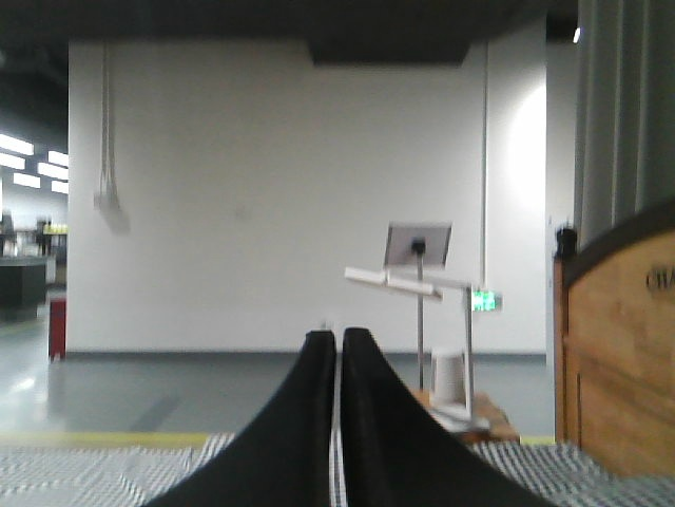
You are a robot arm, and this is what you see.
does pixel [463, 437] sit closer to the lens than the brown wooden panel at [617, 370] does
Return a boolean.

false

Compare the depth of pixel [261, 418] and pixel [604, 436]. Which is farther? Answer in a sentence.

As for pixel [261, 418] and pixel [604, 436], the farther away is pixel [604, 436].

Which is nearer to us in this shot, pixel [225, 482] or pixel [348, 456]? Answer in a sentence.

Between pixel [225, 482] and pixel [348, 456], the lens is nearest to pixel [225, 482].

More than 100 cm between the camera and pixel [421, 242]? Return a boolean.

true

